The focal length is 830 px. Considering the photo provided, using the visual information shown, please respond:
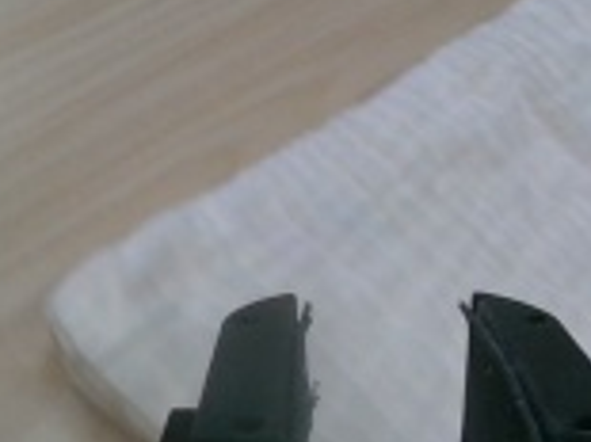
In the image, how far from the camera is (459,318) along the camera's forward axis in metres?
0.177

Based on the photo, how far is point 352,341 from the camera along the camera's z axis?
0.169 meters

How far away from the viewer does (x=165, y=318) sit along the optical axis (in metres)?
0.164

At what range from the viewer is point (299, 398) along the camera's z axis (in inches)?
3.49

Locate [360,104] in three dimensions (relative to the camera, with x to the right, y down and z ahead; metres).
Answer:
(0.017, -0.030, 0.222)

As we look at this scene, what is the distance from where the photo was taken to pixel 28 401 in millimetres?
150

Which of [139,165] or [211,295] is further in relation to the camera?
[139,165]

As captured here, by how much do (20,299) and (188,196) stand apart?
4.5 cm

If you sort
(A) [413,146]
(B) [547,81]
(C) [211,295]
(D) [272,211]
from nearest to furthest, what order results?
(C) [211,295], (D) [272,211], (A) [413,146], (B) [547,81]

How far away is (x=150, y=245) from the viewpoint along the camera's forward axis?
177 millimetres

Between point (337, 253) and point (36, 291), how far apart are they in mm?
65

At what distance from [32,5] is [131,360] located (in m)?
0.116

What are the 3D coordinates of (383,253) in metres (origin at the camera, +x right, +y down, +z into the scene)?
(0.020, 0.008, 0.187)

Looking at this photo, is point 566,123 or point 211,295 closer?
point 211,295

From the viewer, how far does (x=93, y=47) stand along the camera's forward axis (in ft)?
0.719

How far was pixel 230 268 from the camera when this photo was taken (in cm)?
17.7

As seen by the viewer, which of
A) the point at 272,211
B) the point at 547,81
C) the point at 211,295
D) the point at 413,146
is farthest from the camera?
the point at 547,81

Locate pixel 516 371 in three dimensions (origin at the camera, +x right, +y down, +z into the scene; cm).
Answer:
(2.2, 1.5, 8.2)

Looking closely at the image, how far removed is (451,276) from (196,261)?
57 mm

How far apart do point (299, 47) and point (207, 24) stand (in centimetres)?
2.6

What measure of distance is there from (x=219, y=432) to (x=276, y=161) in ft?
0.424

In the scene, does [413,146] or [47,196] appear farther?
[413,146]

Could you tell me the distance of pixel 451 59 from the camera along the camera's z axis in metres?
0.243
